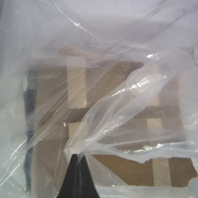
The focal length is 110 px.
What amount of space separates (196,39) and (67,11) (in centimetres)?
37.2

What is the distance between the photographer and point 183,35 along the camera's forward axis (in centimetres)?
35.6

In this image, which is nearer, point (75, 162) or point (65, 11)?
point (75, 162)

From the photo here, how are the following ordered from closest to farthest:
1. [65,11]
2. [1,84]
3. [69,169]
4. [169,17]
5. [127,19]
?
[69,169] → [1,84] → [65,11] → [127,19] → [169,17]

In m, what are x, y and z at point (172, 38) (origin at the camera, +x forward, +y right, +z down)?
(0.342, 0.198, -0.156)

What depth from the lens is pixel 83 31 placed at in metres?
0.254

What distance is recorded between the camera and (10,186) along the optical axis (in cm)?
18.7

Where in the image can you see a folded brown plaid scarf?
(103, 85)

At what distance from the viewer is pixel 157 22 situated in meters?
0.326

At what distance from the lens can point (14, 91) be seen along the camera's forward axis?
19.9cm

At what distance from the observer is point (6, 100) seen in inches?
7.65

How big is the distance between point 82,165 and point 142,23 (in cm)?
34.8

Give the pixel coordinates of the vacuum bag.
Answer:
(137, 96)

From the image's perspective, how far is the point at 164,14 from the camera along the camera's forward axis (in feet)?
1.096

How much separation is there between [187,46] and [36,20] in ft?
1.327

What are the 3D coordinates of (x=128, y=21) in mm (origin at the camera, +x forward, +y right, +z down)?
(296, 71, -184)

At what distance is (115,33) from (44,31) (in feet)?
0.548

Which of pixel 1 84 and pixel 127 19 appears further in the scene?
pixel 127 19

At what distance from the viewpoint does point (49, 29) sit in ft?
0.750
